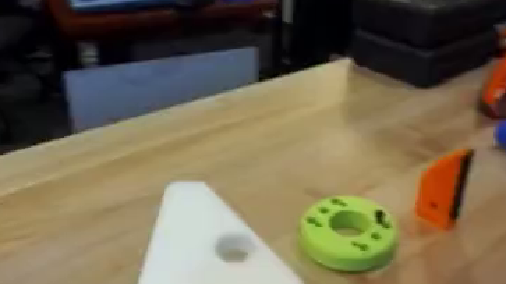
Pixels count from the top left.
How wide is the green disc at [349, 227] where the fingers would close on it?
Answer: 8.7 cm
